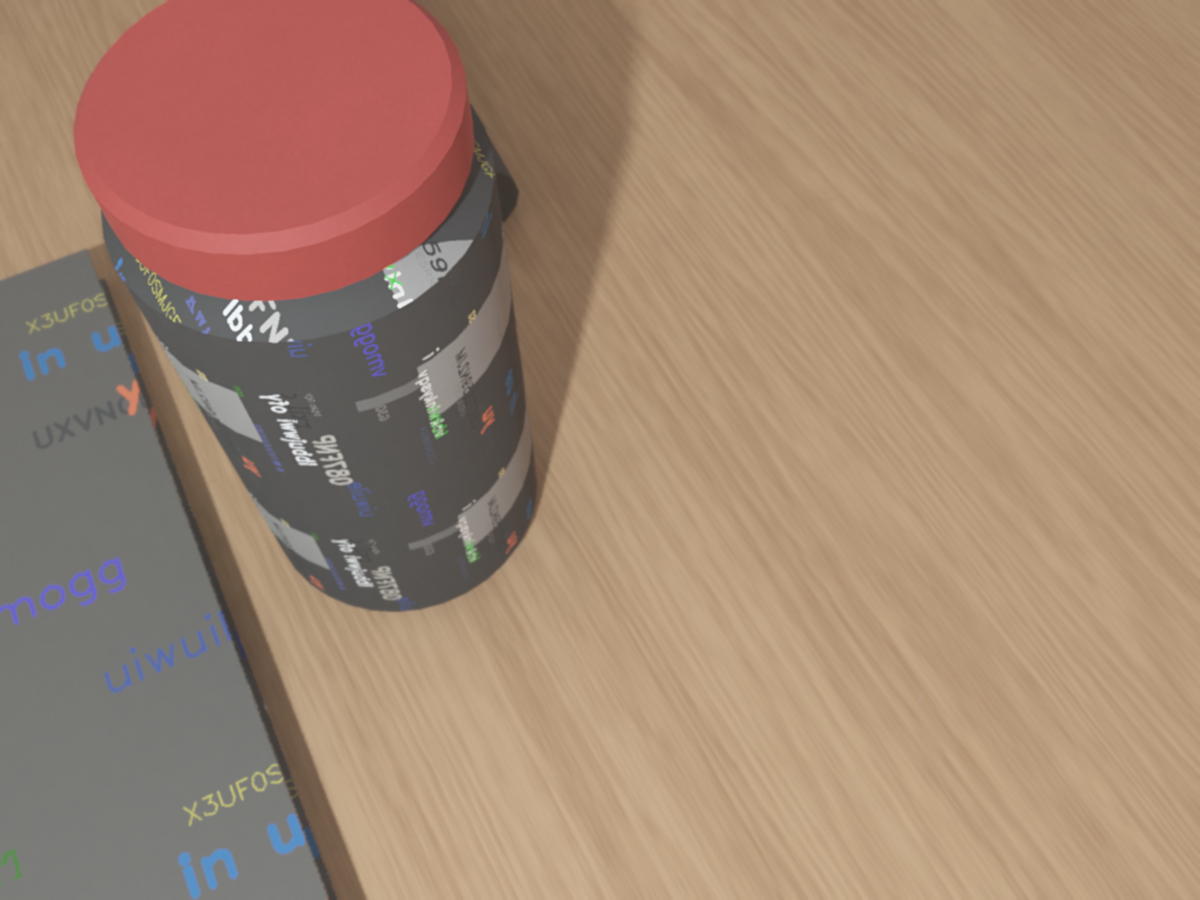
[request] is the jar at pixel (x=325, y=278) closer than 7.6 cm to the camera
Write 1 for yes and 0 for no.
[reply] 0
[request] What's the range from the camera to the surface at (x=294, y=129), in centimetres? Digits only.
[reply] 17.9
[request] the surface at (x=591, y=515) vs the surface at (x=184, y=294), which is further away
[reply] surface at (x=591, y=515)
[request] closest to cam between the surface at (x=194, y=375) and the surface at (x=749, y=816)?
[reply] surface at (x=194, y=375)
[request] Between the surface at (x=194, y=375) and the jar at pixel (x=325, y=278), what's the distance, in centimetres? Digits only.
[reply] 4.1
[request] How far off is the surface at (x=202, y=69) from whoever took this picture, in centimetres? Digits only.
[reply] 18.6
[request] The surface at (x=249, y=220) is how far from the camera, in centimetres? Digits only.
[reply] 17.1
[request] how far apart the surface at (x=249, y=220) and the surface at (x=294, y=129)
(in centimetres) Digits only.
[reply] 1.8
